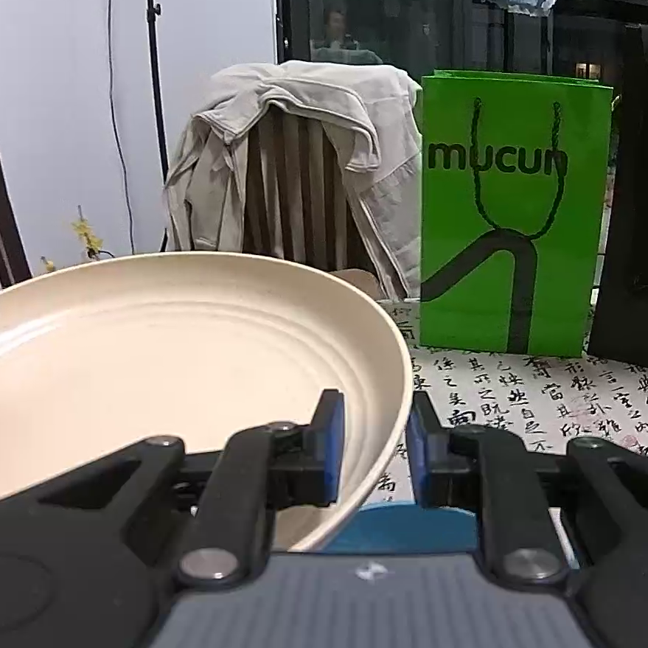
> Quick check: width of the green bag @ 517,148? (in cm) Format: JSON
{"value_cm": 17.3}
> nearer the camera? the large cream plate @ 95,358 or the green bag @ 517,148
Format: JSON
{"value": "large cream plate"}
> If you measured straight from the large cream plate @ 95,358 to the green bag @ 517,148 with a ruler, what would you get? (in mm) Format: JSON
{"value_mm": 400}
